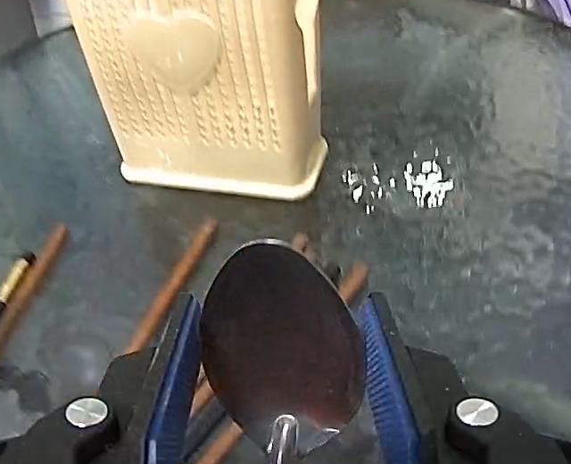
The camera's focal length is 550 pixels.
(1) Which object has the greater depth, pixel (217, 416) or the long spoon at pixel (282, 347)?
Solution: pixel (217, 416)
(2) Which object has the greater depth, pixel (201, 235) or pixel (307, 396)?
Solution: pixel (201, 235)
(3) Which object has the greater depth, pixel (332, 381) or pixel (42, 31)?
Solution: pixel (42, 31)
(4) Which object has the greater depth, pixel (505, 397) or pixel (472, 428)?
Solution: pixel (505, 397)
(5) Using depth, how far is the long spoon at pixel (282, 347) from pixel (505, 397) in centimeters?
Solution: 15.2 cm
